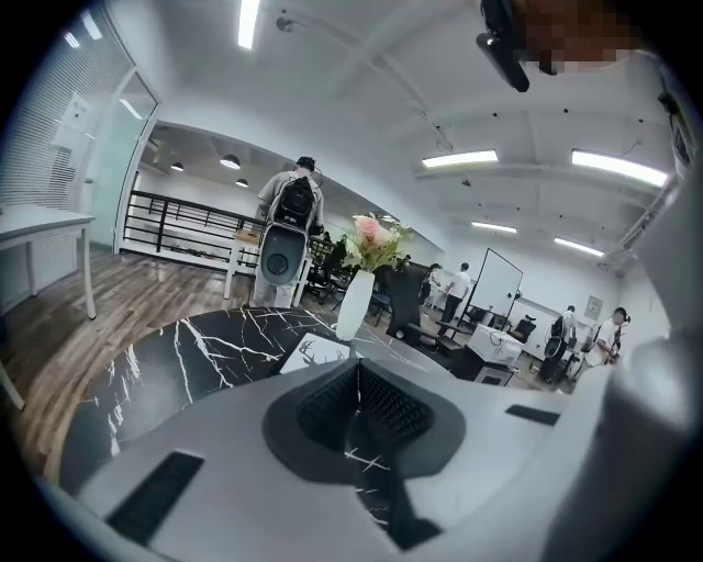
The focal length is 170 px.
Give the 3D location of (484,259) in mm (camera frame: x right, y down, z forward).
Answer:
(1915, -292, 2058)

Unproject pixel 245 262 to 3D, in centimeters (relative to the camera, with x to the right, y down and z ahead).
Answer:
(-187.8, -28.6, 255.2)

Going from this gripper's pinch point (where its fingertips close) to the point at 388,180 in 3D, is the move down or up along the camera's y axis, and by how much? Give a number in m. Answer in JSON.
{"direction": "up", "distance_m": 2.291}

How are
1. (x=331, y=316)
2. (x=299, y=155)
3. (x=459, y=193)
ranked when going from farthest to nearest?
(x=459, y=193) > (x=299, y=155) > (x=331, y=316)

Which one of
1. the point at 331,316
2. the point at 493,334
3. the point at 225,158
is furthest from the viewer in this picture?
the point at 225,158

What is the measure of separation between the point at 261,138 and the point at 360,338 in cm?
319.1

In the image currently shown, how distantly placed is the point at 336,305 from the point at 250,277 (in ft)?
5.19

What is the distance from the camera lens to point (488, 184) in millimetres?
2787

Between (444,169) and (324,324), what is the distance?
418.0 centimetres

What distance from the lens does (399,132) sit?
2.50 metres

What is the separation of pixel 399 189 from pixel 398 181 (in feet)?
0.60

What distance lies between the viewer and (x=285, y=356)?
1.022ft

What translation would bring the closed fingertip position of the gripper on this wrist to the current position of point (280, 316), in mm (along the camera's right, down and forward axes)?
(-232, 60, 363)

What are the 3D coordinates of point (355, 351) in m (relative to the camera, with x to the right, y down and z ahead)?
(0.002, 0.198, 0.430)

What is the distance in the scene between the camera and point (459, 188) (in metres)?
3.41

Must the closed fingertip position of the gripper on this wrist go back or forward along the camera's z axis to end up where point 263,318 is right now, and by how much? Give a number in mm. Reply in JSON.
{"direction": "forward", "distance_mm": 314}

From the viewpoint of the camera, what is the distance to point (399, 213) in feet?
12.64

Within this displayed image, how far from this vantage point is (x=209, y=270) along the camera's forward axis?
2.15 metres

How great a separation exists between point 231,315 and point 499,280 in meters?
3.20

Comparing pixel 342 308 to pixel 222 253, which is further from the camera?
pixel 222 253

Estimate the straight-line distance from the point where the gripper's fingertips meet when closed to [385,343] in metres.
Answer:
0.47

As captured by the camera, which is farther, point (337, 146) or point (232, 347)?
point (337, 146)

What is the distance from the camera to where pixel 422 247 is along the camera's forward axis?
5.08m

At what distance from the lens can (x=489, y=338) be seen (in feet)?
3.79

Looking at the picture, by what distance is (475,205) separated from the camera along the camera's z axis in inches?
148.83

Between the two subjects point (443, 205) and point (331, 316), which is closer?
point (331, 316)

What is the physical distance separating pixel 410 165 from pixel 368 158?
1.14 meters
